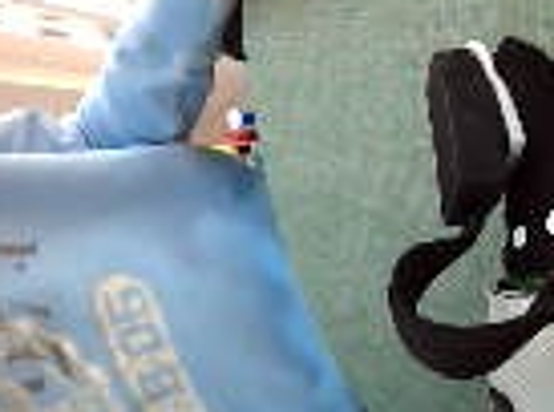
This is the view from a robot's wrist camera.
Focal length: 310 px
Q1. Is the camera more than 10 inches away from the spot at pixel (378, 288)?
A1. no

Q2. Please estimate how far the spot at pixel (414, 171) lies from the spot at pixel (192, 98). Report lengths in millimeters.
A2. 201 millimeters

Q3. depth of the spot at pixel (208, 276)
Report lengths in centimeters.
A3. That's 22.1 centimeters.

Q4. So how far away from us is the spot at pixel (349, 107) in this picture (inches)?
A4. That's 6.0 inches.

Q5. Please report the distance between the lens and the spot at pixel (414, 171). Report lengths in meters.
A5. The camera is 0.139 meters from the spot at pixel (414, 171).

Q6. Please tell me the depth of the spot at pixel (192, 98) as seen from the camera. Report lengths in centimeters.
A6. 26.2 centimeters.

